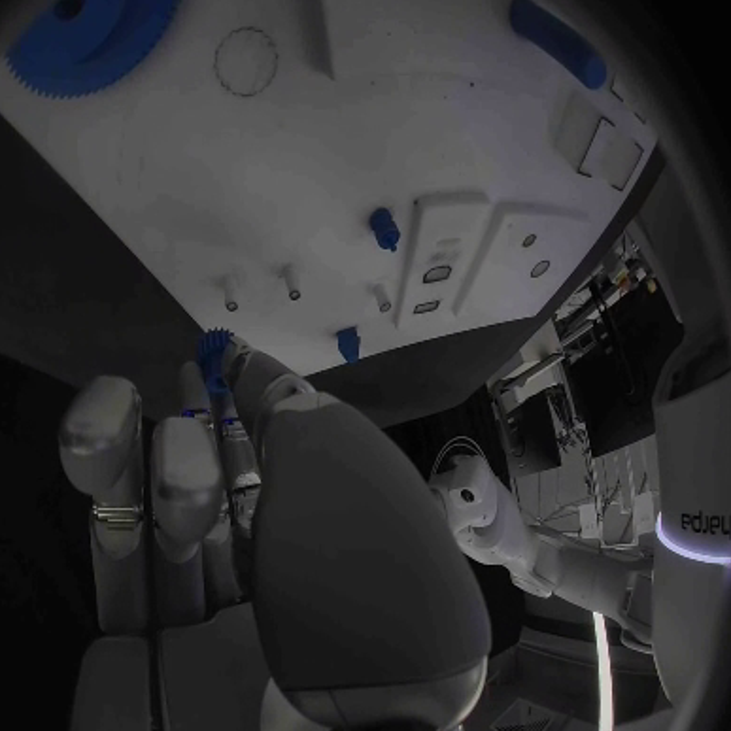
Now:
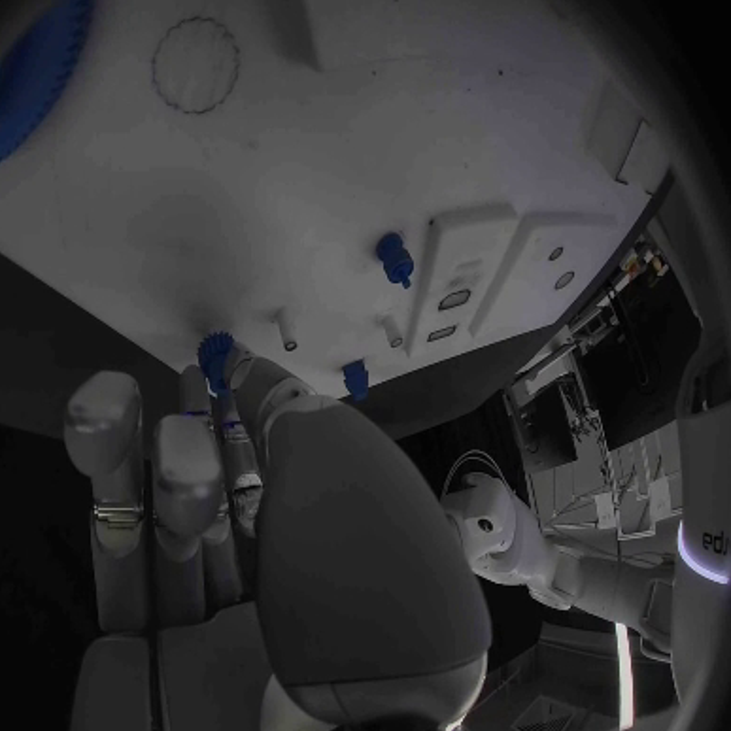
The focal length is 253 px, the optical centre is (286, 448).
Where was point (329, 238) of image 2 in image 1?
[332, 208]
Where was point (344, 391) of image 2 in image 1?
[339, 358]
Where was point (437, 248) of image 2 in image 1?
[419, 224]
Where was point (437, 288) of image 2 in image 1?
[421, 261]
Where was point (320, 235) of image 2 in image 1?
[324, 204]
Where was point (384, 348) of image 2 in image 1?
[375, 314]
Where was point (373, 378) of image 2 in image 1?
[364, 347]
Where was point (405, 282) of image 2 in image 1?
[392, 248]
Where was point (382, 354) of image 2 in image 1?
[373, 321]
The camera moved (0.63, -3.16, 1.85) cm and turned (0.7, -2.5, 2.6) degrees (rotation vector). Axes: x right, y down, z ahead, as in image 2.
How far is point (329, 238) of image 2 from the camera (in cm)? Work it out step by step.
Match in image 1: (332, 208)
Lens distortion: too large to triangulate
Depth by eye ~ 9.7 cm
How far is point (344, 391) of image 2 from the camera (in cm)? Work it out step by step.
Match in image 1: (339, 358)
Lens distortion: too large to triangulate
Depth by eye ~ 25.2 cm
